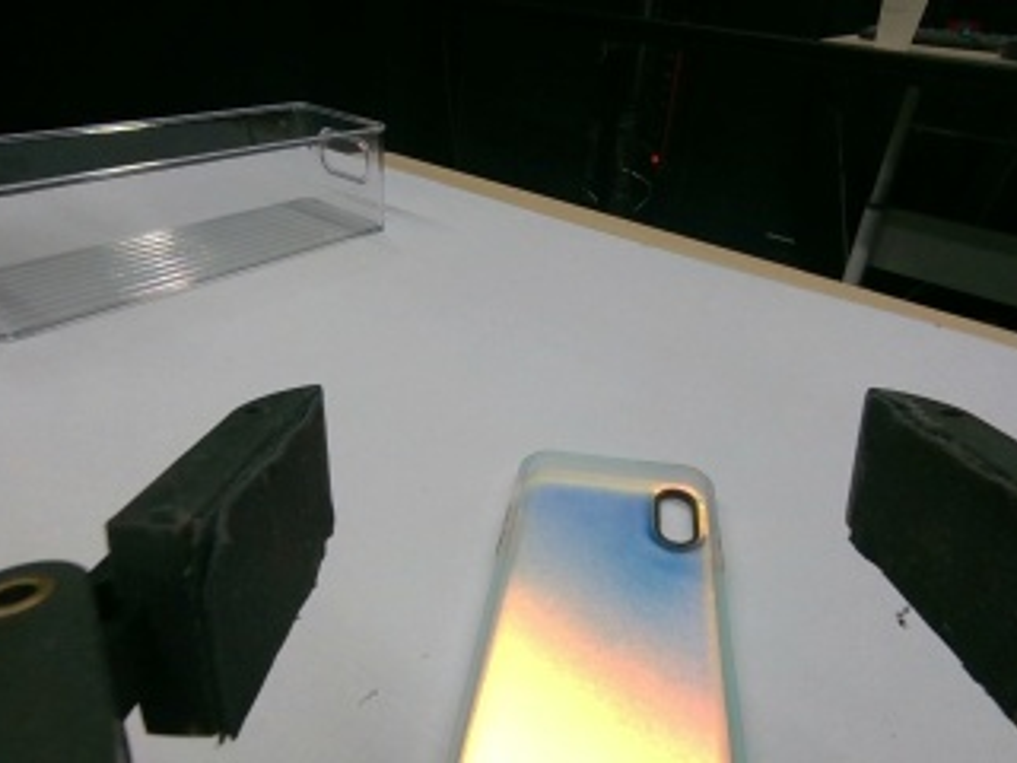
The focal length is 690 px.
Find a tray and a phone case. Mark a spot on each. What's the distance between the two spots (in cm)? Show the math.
Tray: pixel (74, 220), depth: about 34.0 cm
Phone case: pixel (602, 685), depth: about 19.6 cm
Difference in the image plane: about 29.7 cm
Depth difference = 34.0 - 19.6 = 14.4 cm
Total distance = sqrt(difference in the image plane^2 + depth difference^2) = sqrt(29.7^2 + 14.4^2) = 33.0 cm
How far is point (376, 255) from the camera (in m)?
0.46
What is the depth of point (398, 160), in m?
0.72
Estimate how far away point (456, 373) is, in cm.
33.5
